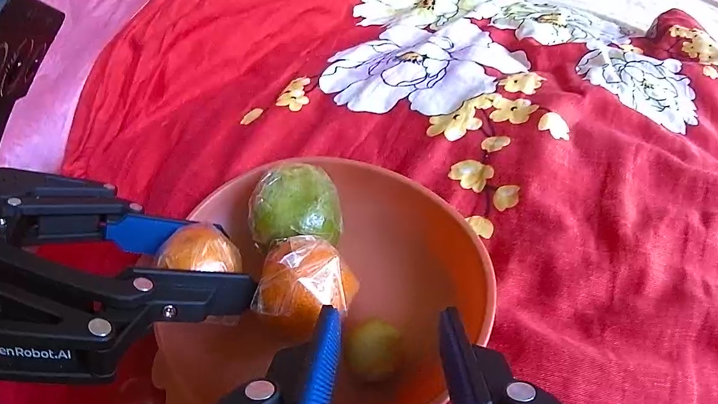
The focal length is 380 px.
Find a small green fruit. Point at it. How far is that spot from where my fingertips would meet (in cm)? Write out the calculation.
Where the fingertips would meet: at (390, 329), depth ~ 12.9 cm
Small green fruit: at (373, 348), depth ~ 13.3 cm
Forward = object depth - fingertip depth = 13.3 - 12.9 = 0.4 cm
Right of the fingertips ~ -0.6 cm
Down from the fingertips ~ 0.8 cm
Distance = sqrt(forward**2 + right**2 + down**2) = sqrt(0.4**2 + (-0.6)**2 + 0.8**2) = 1.1 cm
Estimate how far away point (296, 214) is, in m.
0.162
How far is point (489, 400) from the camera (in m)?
0.074
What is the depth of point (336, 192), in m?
0.185
